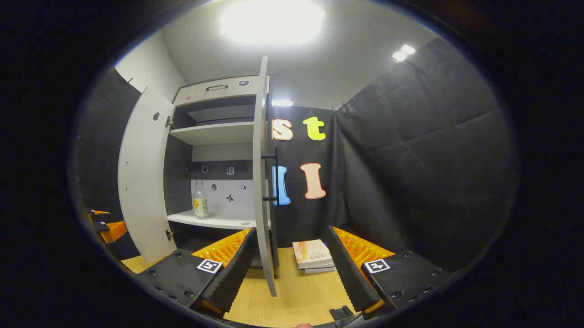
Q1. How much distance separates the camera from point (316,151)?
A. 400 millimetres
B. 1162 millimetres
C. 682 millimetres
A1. B

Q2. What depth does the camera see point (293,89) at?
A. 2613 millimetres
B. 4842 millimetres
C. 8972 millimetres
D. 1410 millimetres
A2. D

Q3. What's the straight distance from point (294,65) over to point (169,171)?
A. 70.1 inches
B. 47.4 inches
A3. A

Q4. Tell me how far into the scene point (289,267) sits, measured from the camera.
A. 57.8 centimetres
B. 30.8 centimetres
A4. A

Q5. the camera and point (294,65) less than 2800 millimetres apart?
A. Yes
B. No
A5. A

